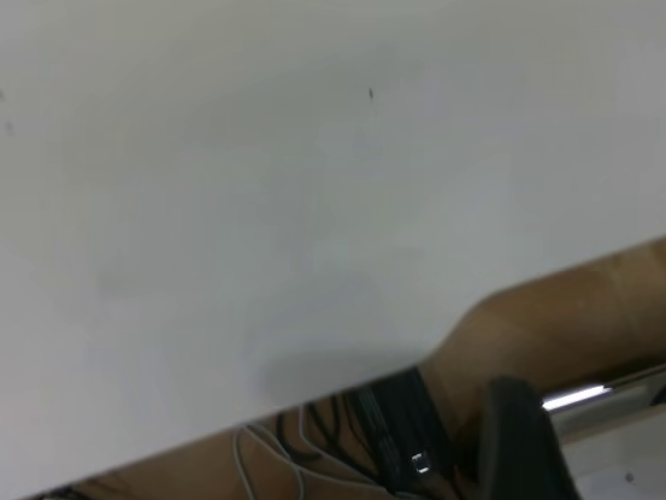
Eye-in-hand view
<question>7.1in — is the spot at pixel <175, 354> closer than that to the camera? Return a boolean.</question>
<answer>false</answer>
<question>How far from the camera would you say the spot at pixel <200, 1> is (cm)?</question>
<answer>about 44.2cm</answer>
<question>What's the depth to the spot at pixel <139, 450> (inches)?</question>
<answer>about 16.6in</answer>
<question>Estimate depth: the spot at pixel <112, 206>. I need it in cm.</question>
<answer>about 43.4cm</answer>
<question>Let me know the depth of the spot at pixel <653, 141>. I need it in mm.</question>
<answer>about 421mm</answer>
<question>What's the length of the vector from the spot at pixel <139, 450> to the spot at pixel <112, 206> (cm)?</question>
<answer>about 14.0cm</answer>
